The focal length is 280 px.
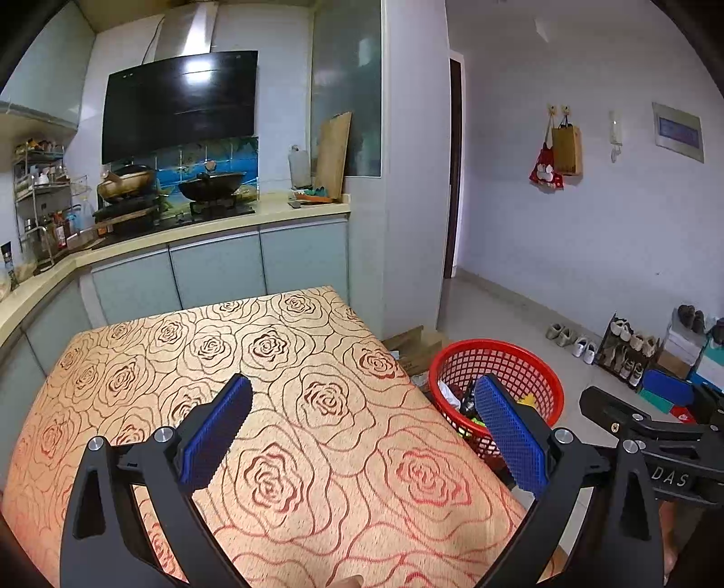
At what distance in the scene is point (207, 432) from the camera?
0.07m

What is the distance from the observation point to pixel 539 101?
4.227ft

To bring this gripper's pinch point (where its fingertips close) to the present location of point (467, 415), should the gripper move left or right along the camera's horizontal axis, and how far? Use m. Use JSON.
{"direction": "right", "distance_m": 0.159}

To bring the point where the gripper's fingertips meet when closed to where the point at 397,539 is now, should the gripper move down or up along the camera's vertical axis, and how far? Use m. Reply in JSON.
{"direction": "down", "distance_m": 0.159}

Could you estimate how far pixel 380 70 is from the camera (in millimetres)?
728

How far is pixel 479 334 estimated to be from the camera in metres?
1.64

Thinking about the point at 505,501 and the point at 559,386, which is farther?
the point at 559,386

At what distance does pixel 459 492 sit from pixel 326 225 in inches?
42.19

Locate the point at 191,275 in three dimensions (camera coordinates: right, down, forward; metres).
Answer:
(-0.640, -0.096, 0.911)

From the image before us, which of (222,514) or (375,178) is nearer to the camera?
(222,514)

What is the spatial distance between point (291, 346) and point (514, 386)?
38.0cm

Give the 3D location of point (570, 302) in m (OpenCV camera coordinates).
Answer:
(1.481, 0.015, 1.574)

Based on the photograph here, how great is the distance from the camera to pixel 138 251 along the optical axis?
0.77 meters

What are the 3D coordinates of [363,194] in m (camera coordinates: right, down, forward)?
(0.007, -0.411, 1.025)

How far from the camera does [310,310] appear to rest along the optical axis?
521 millimetres

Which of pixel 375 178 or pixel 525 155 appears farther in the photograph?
pixel 525 155

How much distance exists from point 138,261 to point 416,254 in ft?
3.54

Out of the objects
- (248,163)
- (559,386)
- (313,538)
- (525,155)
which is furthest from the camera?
(525,155)

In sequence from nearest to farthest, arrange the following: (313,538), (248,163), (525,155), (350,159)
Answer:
(313,538), (350,159), (248,163), (525,155)

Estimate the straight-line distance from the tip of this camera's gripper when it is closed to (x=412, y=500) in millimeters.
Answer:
164

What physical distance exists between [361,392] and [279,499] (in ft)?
0.55

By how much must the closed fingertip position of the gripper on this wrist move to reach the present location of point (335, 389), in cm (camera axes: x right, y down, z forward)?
(-3.2, 7.5, 20.2)

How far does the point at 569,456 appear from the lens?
5.2 centimetres

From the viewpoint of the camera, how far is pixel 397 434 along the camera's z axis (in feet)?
0.88

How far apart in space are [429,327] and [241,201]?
117.5 cm

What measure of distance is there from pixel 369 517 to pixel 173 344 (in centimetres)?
40.7

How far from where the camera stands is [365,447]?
0.26m
